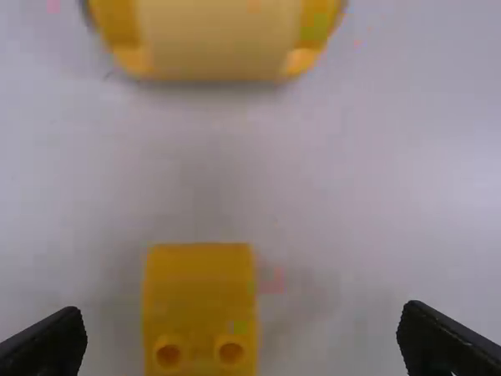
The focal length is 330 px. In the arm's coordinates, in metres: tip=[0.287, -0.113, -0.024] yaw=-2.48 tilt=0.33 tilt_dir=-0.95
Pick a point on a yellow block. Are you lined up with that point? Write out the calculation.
Yellow block: at (202, 292)
Where the gripper would land: (242, 322)
Offset right in the picture ≈ -0.011 m
Offset up in the picture ≈ 0.012 m
Picture right, in the arm's axes = (cos(yaw), sin(yaw)) = (cos(-2.48), sin(-2.48)) = (-0.789, -0.614)
Picture up, in the arm's axes = (-sin(yaw), cos(yaw)) = (0.614, -0.789)
Move = offset right × picture right + offset up × picture up = -0.011 × (-0.789, -0.614) + 0.012 × (0.614, -0.789) = (0.016, -0.003) m
Goal = tip + move = (0.287, -0.113) + (0.016, -0.003) = (0.303, -0.116) m
Distance to move = √(0.016² + (-0.003)²) = 0.016 m
Lined up (within 0.02 m)? 0.016 < 0.02, so yes
